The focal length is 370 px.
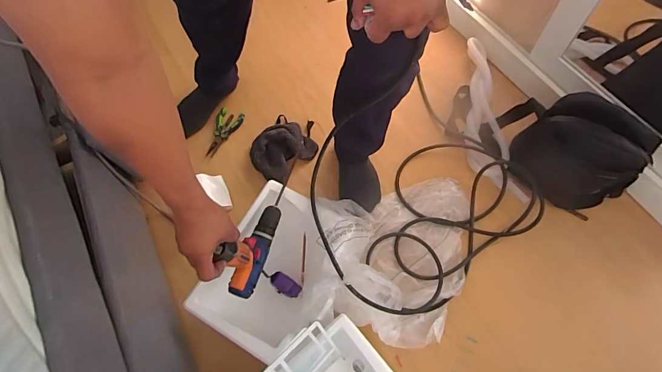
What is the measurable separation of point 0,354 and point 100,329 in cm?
17.0

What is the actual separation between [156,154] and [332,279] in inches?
17.49

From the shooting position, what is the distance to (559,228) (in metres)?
0.892

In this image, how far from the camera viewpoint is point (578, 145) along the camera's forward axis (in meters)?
0.794

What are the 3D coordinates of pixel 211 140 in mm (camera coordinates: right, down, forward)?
(-340, -129, 1049)

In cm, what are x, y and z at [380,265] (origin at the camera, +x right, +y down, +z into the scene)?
(11.6, 18.8, 86.6)

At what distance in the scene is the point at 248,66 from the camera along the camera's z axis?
111.2 centimetres

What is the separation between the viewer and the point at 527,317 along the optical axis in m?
0.809

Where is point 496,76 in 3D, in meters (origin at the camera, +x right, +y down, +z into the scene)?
(0.469, -0.310, 1.040)

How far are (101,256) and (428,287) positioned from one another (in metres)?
0.658

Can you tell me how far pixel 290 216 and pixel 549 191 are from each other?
2.042 feet

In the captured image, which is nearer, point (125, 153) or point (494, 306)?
point (494, 306)

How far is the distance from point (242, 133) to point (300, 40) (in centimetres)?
37.0

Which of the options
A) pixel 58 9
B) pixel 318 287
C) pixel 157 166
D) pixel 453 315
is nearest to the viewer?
pixel 58 9

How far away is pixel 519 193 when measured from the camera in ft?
2.954

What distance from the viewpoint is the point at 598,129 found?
760 mm

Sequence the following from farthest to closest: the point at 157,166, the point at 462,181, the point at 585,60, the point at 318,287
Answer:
1. the point at 585,60
2. the point at 462,181
3. the point at 318,287
4. the point at 157,166

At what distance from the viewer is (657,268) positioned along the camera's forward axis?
33.04 inches

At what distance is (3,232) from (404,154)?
2.718ft

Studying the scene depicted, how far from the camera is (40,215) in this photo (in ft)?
1.977

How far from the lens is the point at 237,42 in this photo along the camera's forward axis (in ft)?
2.769

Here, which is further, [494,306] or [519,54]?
[519,54]

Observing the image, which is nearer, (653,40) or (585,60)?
(653,40)
